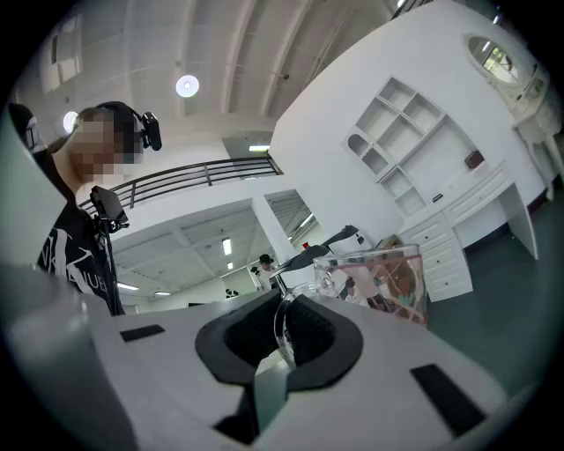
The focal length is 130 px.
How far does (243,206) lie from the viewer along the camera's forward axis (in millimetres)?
2388

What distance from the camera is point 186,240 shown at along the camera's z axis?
2608mm

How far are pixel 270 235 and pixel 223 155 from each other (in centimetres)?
256.6

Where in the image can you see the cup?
(374,284)

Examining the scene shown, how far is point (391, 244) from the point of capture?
1.271 metres

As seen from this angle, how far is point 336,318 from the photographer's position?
0.062 meters

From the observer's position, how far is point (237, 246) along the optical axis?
14.221ft

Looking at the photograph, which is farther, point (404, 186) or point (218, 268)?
point (218, 268)

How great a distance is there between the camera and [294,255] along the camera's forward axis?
206.0 centimetres

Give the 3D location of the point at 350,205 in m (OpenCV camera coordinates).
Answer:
(1.005, -0.306, 1.883)

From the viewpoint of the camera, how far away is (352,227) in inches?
64.11

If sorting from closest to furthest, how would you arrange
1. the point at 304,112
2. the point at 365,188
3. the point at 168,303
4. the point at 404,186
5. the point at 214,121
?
the point at 404,186 → the point at 365,188 → the point at 304,112 → the point at 214,121 → the point at 168,303

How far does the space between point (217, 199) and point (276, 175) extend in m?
1.352

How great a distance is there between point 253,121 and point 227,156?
184.2 centimetres

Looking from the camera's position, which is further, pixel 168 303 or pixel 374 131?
pixel 168 303

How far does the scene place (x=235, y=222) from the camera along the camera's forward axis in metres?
3.148

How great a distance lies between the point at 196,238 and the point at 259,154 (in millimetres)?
2970

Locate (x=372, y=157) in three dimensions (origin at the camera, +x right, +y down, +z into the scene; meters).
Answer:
(0.940, -0.731, 1.173)
